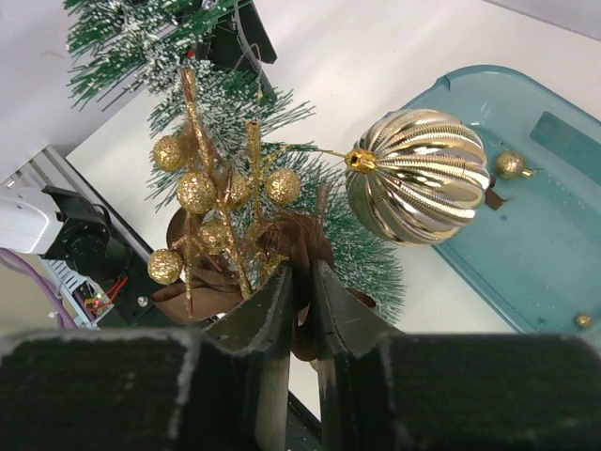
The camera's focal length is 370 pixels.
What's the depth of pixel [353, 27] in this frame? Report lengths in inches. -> Maybe 26.6in.
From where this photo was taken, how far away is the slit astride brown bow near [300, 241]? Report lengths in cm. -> It's roughly 14.8cm from the lens.
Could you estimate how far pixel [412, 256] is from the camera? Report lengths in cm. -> Its depth is about 48.2cm.
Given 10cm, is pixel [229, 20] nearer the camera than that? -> no
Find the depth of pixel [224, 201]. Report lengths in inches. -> Roughly 5.7in from the viewpoint.
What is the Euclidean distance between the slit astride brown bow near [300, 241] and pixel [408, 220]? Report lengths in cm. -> That's roughly 6.9cm.
